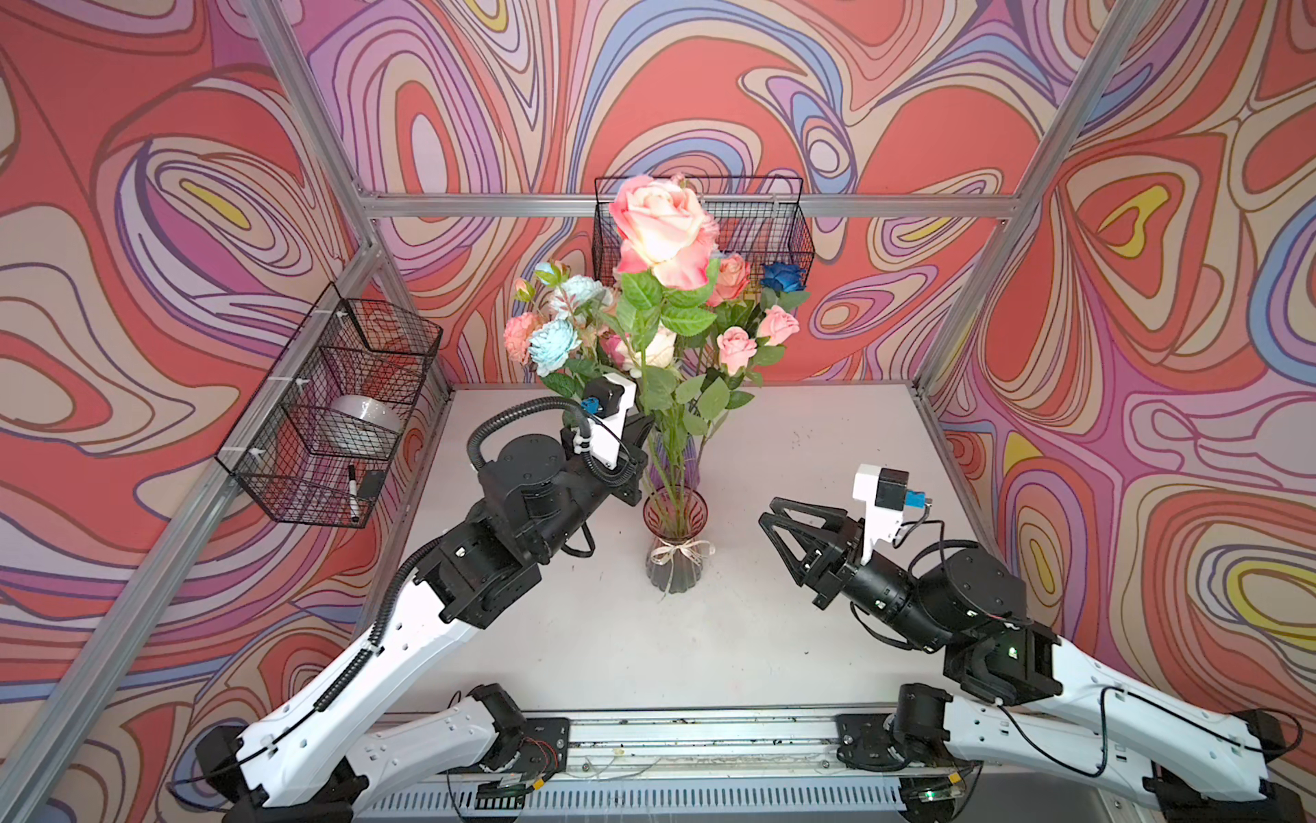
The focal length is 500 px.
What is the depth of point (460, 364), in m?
1.221
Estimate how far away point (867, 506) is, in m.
0.479
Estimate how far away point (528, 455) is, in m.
0.429
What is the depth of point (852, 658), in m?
0.833
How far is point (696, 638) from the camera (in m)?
0.849
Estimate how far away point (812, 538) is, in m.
0.497
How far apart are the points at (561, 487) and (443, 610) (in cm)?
13.9
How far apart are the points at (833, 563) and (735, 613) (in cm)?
43.7
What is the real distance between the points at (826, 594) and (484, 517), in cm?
34.0
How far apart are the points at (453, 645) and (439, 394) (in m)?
0.938
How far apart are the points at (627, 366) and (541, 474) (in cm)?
28.4
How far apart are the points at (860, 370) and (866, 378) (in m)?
0.037
